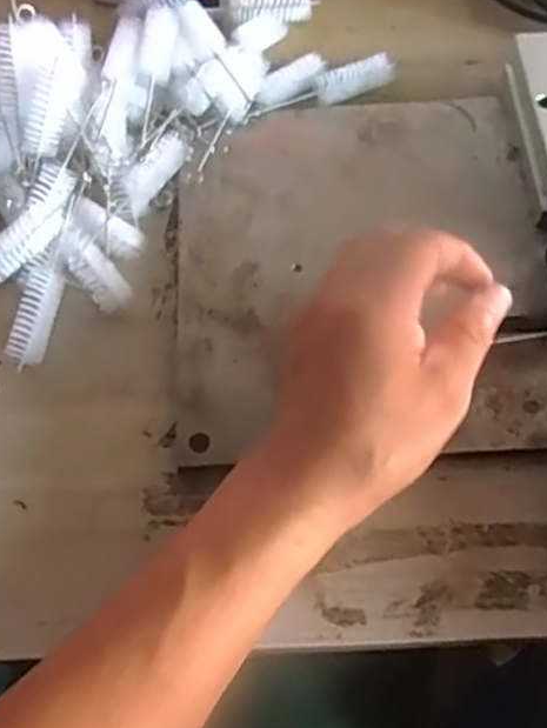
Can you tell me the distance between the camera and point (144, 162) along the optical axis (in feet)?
1.503

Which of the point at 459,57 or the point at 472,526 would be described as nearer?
the point at 472,526

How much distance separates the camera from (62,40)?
1.525 feet

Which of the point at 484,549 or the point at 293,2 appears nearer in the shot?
the point at 484,549

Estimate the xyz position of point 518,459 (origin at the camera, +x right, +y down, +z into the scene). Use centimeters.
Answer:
(12.1, 4.7, 40.6)

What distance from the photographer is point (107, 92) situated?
454 mm

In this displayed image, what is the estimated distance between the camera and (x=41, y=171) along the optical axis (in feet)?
1.448

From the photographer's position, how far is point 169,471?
40.6 cm

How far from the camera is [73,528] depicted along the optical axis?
39.1 cm

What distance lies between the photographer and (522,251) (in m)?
0.443

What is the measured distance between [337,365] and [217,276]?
0.125 metres

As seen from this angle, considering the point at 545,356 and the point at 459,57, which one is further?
the point at 459,57

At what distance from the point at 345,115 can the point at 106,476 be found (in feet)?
0.860

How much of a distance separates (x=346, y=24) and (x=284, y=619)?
0.395m

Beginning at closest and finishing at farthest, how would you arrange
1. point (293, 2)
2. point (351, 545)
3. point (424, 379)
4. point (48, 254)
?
point (424, 379), point (351, 545), point (48, 254), point (293, 2)

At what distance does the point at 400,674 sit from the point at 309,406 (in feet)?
2.532

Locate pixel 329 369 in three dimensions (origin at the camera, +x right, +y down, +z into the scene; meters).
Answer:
(0.024, 0.002, 0.342)

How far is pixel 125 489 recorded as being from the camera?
40.2 cm

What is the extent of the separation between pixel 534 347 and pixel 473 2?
28.4 centimetres

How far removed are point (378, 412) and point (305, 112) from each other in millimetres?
244

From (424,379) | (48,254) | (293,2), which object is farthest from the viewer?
(293,2)

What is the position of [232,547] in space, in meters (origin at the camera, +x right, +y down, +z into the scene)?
(-0.017, 0.073, 0.331)

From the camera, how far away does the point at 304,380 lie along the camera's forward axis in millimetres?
351
